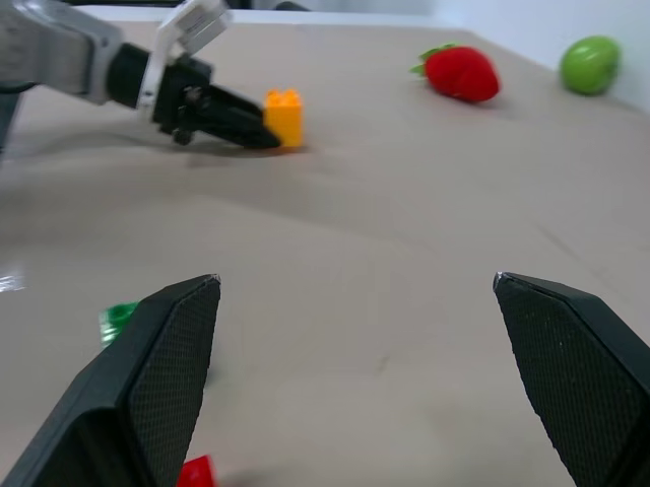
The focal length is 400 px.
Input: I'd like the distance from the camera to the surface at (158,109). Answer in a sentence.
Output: That's 0.307 meters.
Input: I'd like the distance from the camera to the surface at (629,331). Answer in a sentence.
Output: That's 0.068 meters.
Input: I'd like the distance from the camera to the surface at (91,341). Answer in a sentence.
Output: That's 0.193 meters.
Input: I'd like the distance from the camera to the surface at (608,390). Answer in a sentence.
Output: That's 0.063 meters.
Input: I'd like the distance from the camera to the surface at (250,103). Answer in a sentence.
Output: That's 0.340 meters.
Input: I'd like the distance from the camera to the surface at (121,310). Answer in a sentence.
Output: That's 0.164 meters.
